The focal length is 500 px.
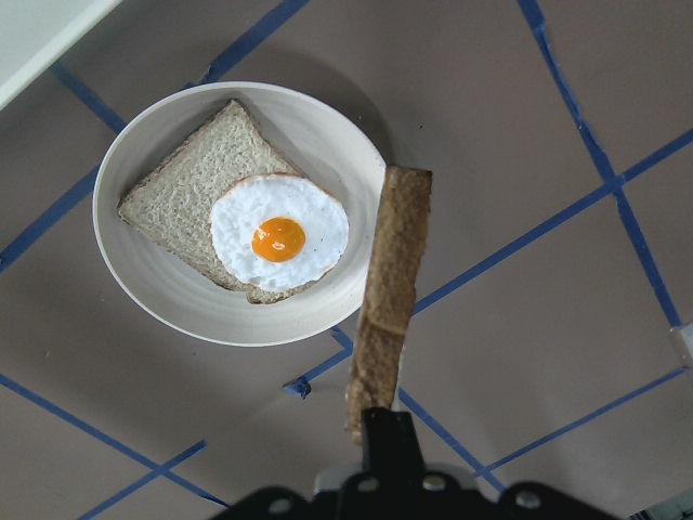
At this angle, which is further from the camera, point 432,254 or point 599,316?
point 599,316

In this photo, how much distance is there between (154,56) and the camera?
0.968 feet

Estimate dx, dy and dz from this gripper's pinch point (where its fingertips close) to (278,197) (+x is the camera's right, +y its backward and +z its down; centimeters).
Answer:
(-5.6, -16.2, -9.8)

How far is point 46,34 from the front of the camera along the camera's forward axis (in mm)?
281

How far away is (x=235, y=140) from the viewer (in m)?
0.305

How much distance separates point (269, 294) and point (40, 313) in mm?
177

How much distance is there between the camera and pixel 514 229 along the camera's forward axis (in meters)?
0.387

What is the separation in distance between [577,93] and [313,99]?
17.9 cm

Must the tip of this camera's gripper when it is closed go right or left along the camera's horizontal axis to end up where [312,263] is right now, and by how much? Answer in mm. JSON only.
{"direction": "left", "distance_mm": 37}

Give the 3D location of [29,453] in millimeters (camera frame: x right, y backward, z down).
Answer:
(-296, -464, 180)

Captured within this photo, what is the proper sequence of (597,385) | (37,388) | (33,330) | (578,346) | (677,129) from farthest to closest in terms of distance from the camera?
1. (597,385)
2. (578,346)
3. (37,388)
4. (33,330)
5. (677,129)

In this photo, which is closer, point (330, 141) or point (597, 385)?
point (330, 141)

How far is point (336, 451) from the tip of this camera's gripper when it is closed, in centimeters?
37.5

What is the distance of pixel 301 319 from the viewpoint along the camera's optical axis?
1.278 feet

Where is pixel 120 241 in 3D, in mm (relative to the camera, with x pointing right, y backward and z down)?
(-153, -339, -13)

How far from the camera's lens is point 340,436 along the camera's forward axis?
0.497 m

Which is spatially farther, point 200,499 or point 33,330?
point 200,499

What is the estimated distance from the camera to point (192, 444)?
1.577 feet

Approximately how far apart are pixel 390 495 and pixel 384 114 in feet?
0.863

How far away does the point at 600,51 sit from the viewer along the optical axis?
32.1cm

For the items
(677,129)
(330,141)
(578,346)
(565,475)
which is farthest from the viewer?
(565,475)

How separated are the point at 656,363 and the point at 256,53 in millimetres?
460

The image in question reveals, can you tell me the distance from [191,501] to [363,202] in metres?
0.386

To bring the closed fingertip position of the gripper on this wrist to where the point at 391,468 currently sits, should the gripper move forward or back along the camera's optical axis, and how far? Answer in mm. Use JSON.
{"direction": "back", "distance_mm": 38}

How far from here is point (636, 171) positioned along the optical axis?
1.217ft

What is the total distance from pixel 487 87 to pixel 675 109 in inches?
5.46

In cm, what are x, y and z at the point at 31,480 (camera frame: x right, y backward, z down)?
(-30.8, -48.5, 21.4)
